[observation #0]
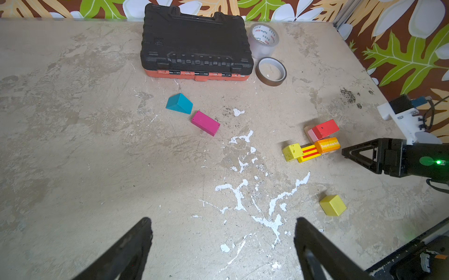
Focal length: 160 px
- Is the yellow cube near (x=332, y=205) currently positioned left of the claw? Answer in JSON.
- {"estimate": false}
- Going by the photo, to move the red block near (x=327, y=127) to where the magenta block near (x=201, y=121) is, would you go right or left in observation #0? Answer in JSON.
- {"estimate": "left"}
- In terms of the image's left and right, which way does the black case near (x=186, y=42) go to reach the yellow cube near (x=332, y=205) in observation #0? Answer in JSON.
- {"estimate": "right"}
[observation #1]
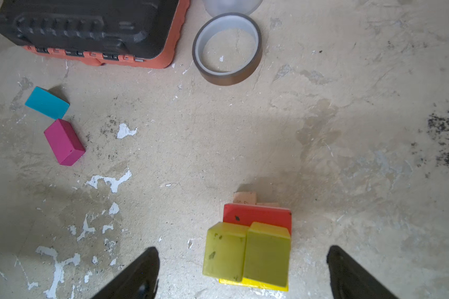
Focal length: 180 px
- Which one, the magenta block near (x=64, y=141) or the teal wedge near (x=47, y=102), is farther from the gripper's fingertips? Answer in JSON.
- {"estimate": "teal wedge"}
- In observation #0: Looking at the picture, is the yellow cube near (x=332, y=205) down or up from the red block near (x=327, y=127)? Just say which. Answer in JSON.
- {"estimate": "down"}
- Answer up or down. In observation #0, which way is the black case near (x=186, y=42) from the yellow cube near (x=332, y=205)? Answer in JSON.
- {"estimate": "up"}
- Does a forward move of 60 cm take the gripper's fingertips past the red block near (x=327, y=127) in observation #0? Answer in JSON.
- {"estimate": true}
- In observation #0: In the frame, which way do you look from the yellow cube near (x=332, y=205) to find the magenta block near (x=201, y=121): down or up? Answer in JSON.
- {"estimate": "up"}
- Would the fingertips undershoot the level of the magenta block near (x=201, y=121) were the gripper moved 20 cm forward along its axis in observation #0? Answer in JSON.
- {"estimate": true}
